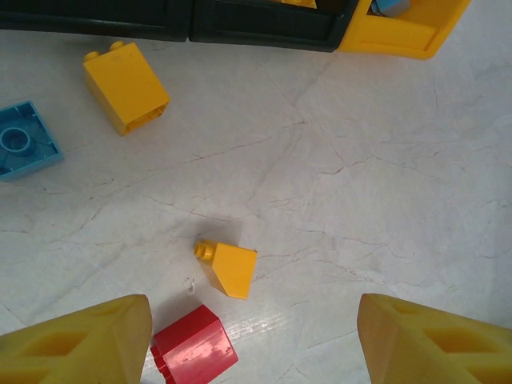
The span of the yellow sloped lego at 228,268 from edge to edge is 34 mm.
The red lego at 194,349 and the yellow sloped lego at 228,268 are 50 mm apart.
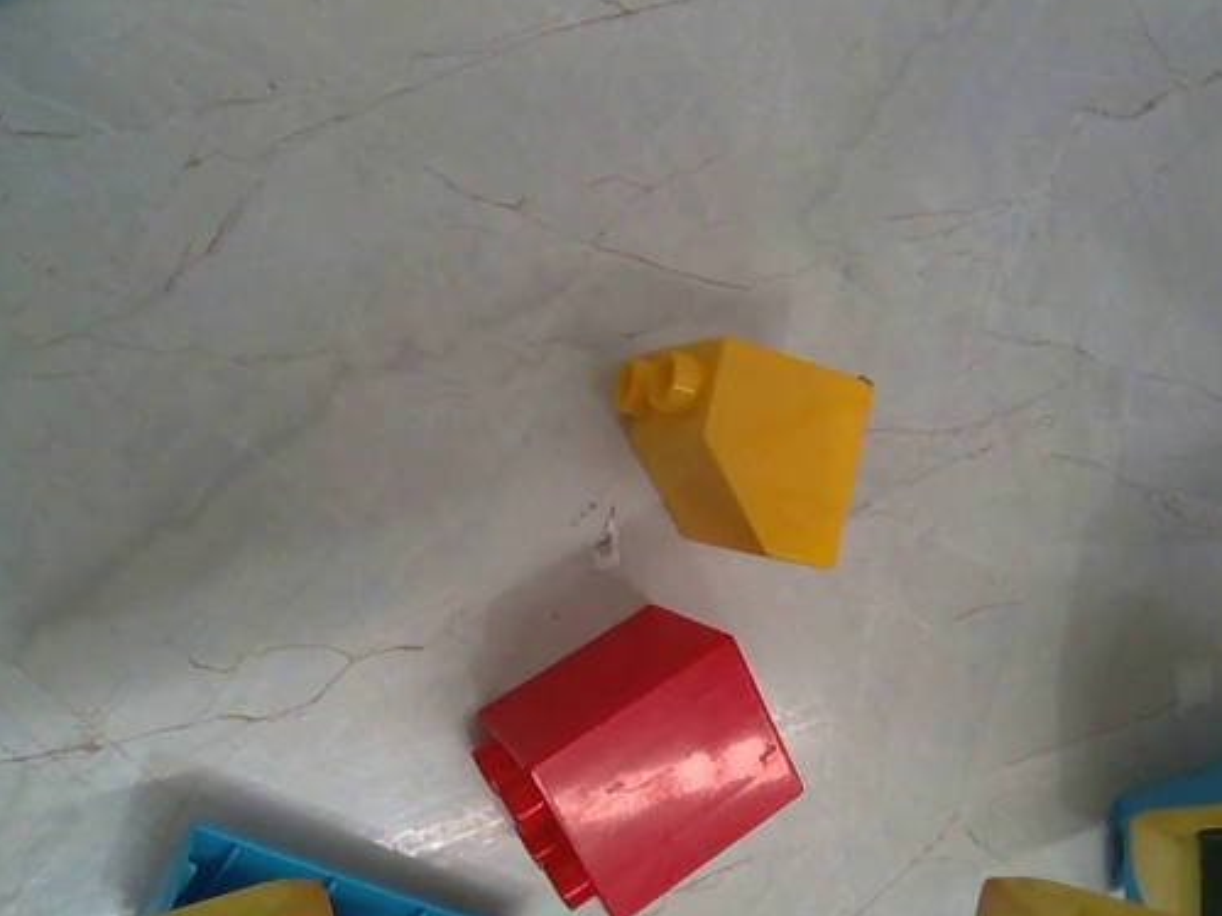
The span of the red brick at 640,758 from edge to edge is 43 mm.
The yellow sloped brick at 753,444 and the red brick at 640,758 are 51 mm apart.
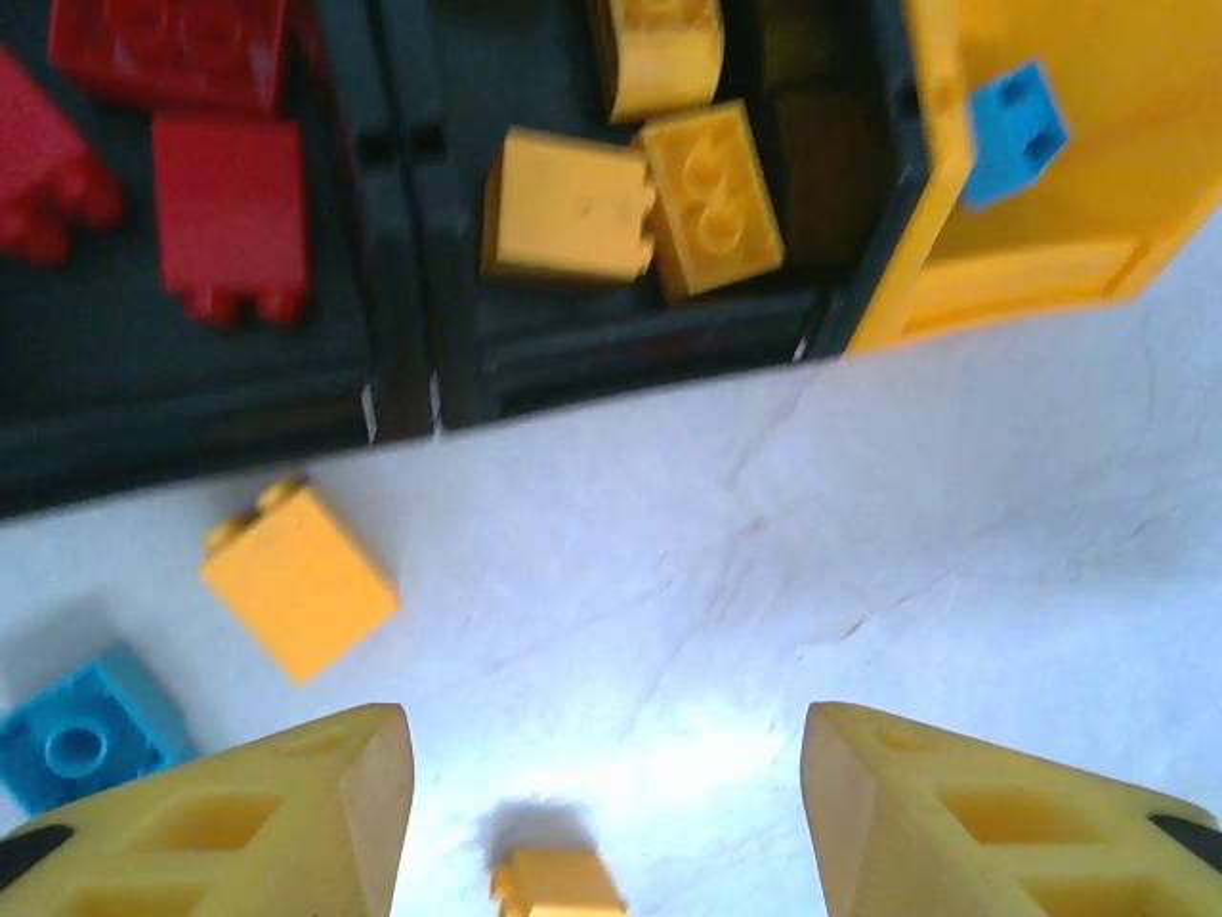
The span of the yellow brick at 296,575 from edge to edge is 33 mm.
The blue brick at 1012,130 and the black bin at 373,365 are 201 mm apart.
